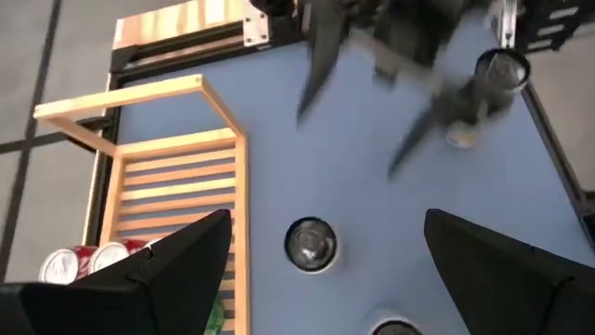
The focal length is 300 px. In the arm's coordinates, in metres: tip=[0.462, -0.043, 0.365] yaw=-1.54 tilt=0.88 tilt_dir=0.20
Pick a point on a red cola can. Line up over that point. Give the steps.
Red cola can: pixel (112, 251)
Spot straight below the gripper: (358, 309)
Offset right in the image ≈ -0.286 m
Offset up in the image ≈ 0.056 m
Image right, in the arm's axes = (cos(yaw), sin(yaw)) = (cos(-1.54), sin(-1.54)) = (0.031, -1.000)
Image up, in the arm's axes = (-sin(yaw), cos(yaw)) = (1.000, 0.031)
Move = offset right × image right + offset up × image up = -0.286 × (0.031, -1.000) + 0.056 × (1.000, 0.031) = (0.047, 0.288) m
New position = tip + move = (0.462, -0.043) + (0.047, 0.288) = (0.509, 0.245) m
Distance to move = √(0.047² + 0.288²) = 0.292 m
Lined up before the move (within 0.02 m)? 0.292 ≥ 0.02, so no
